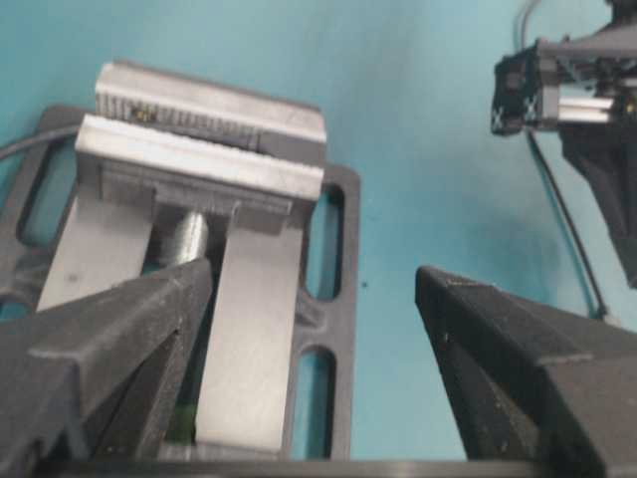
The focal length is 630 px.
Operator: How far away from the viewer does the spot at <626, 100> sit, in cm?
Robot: 27.4 cm
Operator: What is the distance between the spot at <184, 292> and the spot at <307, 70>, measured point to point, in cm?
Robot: 26.7 cm
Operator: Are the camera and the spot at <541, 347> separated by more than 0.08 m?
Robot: yes
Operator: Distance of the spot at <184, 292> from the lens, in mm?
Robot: 143 mm
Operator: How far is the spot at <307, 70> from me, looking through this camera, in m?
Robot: 0.384 m
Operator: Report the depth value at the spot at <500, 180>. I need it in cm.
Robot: 38.0 cm
